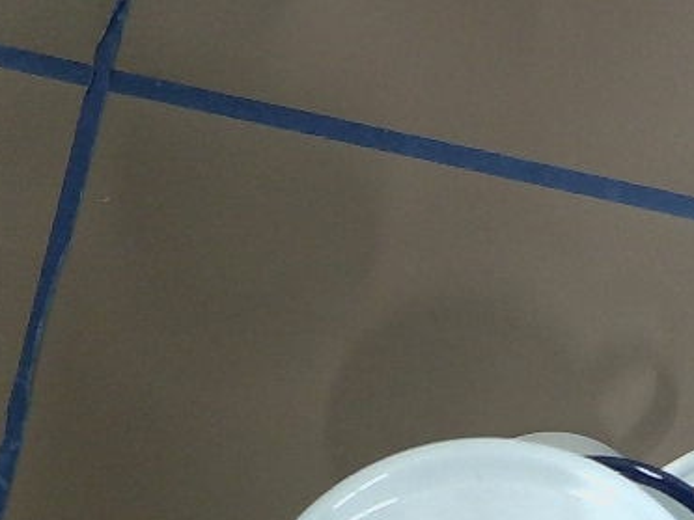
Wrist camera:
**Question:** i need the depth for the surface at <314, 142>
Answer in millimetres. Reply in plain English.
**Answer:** In camera coordinates, the surface at <314, 142> has a depth of 380mm.

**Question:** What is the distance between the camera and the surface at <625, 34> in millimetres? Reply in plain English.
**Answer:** From where the picture was taken, the surface at <625, 34> is about 370mm away.

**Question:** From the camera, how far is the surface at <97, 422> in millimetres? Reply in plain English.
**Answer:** The distance from the camera to the surface at <97, 422> is 383mm.

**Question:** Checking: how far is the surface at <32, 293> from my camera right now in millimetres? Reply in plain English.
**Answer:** The depth at the surface at <32, 293> is 388mm.

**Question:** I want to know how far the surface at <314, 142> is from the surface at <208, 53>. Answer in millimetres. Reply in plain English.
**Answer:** As the crow flies, the surface at <314, 142> to the surface at <208, 53> is 61mm.

